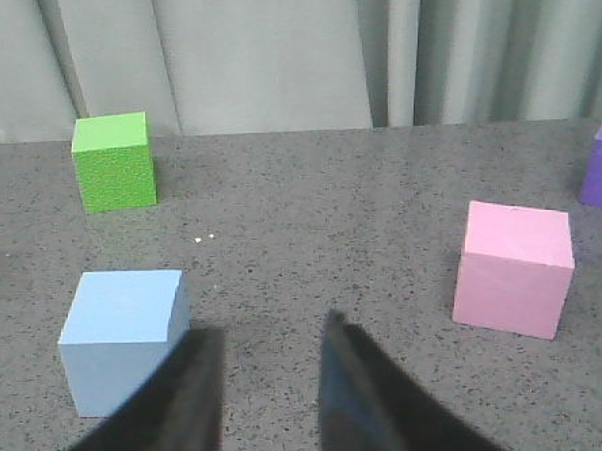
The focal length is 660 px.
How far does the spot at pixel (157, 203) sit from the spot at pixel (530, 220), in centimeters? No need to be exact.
Approximately 31 cm.
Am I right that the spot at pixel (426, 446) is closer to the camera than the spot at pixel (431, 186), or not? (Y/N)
Y.
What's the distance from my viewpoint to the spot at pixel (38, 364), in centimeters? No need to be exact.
Approximately 42 cm.
